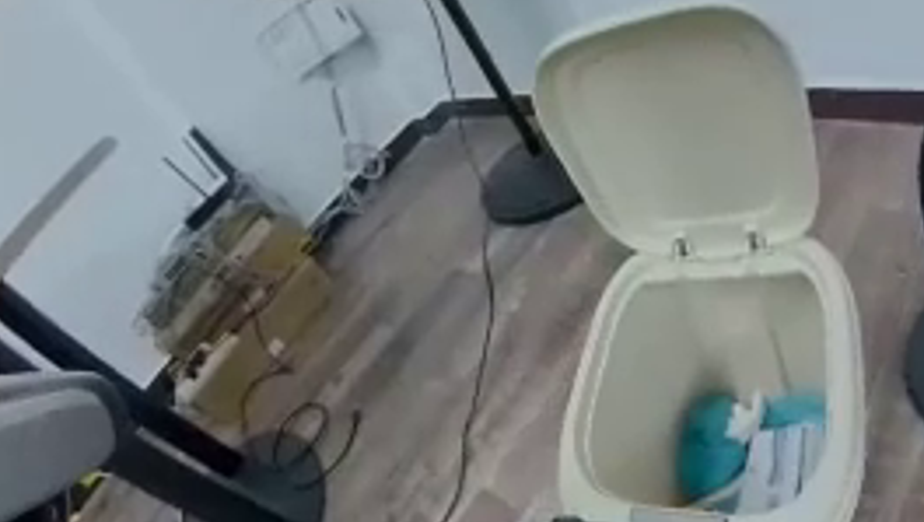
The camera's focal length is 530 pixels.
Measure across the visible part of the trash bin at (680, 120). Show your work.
Actual span ≈ 21.8 cm
Opposite edges: (605, 300), (849, 285)
Span in the image = √((849 - 605)² + (300 - 285)²) = 244 px
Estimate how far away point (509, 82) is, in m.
1.756
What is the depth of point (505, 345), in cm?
114.1
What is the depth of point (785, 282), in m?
0.453
